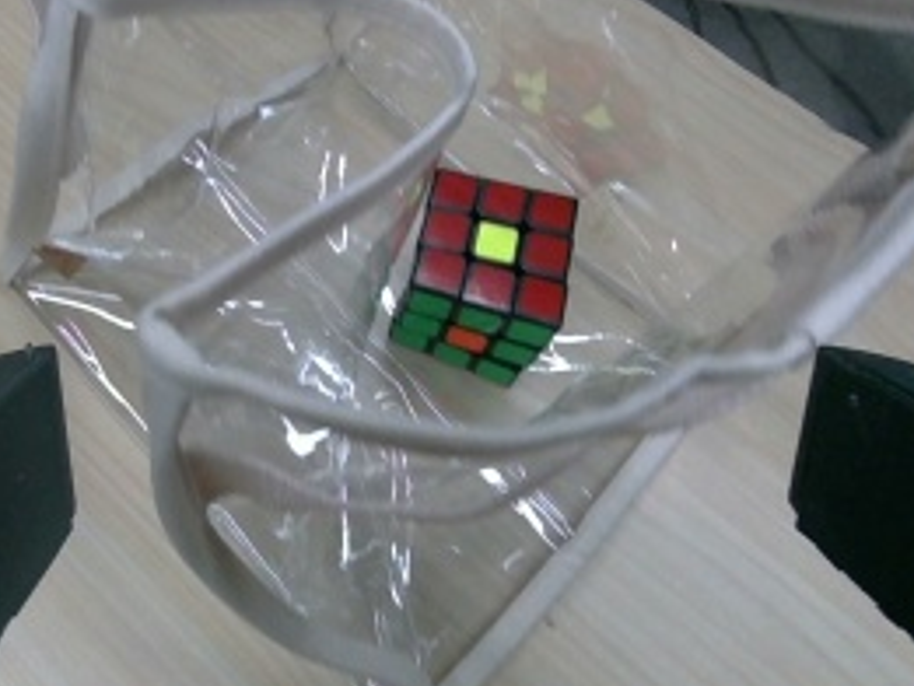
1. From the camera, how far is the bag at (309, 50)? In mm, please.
About 396mm.
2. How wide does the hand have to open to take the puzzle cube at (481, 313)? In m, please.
About 0.055m.
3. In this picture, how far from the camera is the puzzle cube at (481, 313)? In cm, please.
About 27.3cm.
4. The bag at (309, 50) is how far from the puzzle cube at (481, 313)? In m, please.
About 0.197m.
